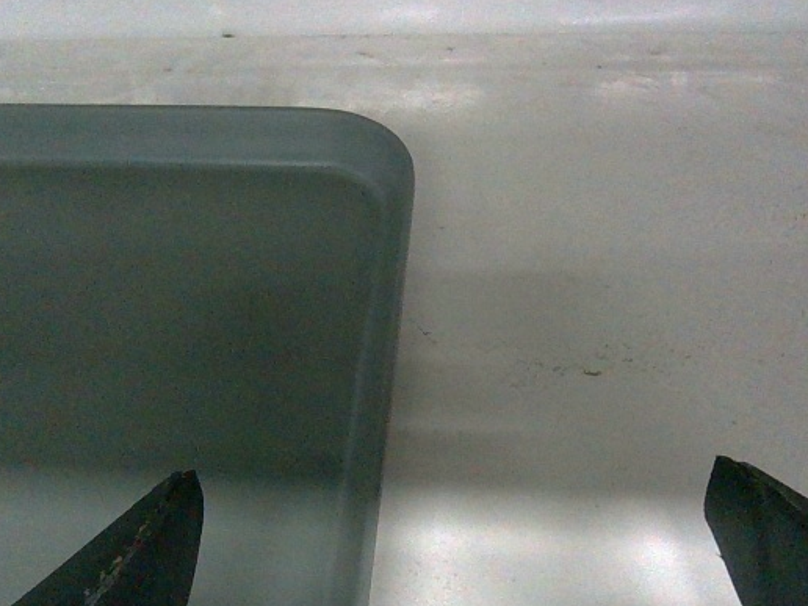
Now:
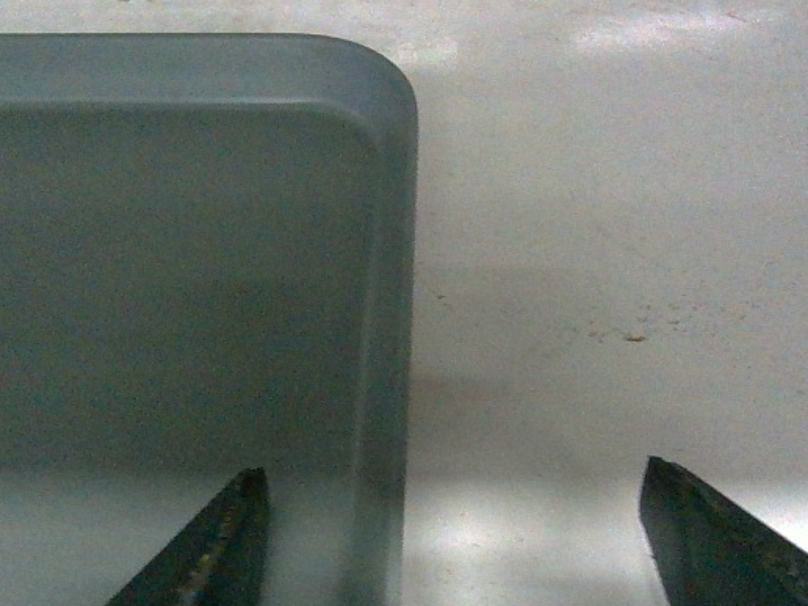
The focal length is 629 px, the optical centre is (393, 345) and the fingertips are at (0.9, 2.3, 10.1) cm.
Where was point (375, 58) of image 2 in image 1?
[377, 128]
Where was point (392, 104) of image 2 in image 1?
[392, 167]
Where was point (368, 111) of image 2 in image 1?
[371, 173]
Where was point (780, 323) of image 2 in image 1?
[721, 362]
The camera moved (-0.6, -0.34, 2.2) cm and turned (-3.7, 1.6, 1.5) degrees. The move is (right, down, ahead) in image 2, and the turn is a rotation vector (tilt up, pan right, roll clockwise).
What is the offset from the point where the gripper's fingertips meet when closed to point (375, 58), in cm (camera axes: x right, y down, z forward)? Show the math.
Match in image 1: (377, 128)
Lens distortion: small
Corrected for the turn = (377, 128) rotated by (3.7, -1.6, -1.5) degrees = (352, 82)
Shift in y = 82 - 58 = 24 px
Pixels from centre = 82 - 345 = -263 px
Depth = (focal length * move down - pixels from centre * move ahead) / shift = (629 * (-0.34) - (-263) * 2.2) / 24 = (-213.86 - (-578.6)) / 24 = 364.74 / 24 = 15.2 cm
Right of the camera = (x - centre x) * depth / focal length = (375 - 393) * 15.2 / 629 = -0.4 cm
Down from the camera = (y - centre y) * depth / focal length = (58 - 345) * 15.2 / 629 = -6.9 cm
Offset = (right, down, depth) - fingertips = (-0.4, -6.9, 15.2) - (0.9, 2.3, 10.1) = (-1.3, -9.2, 5.1) cm
Between the fingers? no
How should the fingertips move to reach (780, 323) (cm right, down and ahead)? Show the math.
Match in image 1: (721, 362)
Lens distortion: small
Corrected for the turn = (721, 362) rotated by (3.7, -1.6, -1.5) degrees = (699, 313)
Shift in x = 699 - 780 = -81 px
Pixels from centre = 699 - 393 = 306 px
Depth = (focal length * move right - pixels from centre * move ahead) / shift = (629 * (-0.6) - 306 * 2.2) / (-81) = (-377.4 - 673.2) / (-81) = -1050.6 / (-81) = 13.0 cm
Right of the camera = (x - centre x) * depth / focal length = (780 - 393) * 13.0 / 629 = 8.0 cm
Down from the camera = (y - centre y) * depth / focal length = (323 - 345) * 13.0 / 629 = -0.5 cm
Offset = (right, down, depth) - fingertips = (8.0, -0.5, 13.0) - (0.9, 2.3, 10.1) = (7.1, -2.8, 2.9) cm
Between the fingers? no
